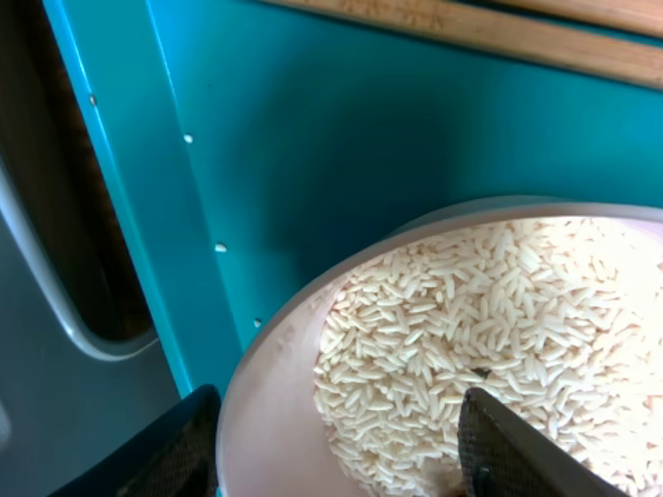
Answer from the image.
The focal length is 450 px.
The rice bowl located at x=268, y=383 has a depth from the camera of 0.10 m.
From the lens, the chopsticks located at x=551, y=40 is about 0.09 m away.
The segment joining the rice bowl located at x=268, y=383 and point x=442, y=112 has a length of 0.07 m.
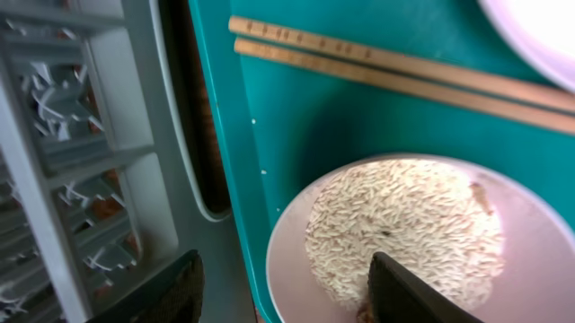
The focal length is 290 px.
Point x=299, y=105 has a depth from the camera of 0.16 m.
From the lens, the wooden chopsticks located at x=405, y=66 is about 0.13 m away.
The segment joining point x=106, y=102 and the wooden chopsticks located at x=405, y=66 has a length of 0.13 m.
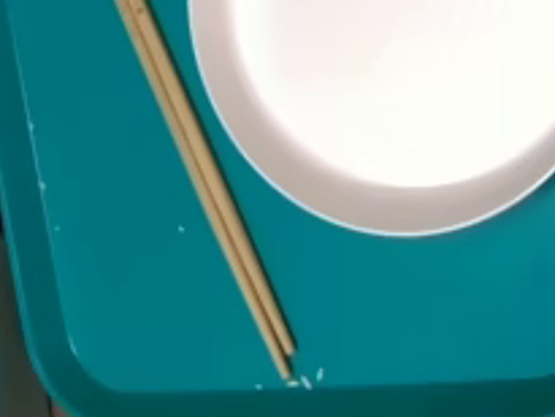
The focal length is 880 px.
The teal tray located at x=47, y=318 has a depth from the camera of 0.46 m.
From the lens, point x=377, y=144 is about 0.36 m away.
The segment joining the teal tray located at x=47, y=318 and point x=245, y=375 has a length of 0.12 m.
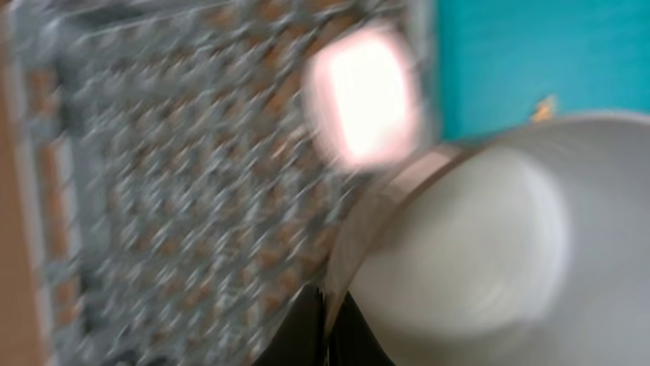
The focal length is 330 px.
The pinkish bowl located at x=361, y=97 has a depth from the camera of 0.23 m.
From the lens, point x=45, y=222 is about 0.43 m away.
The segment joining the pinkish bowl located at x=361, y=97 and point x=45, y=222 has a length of 0.45 m.
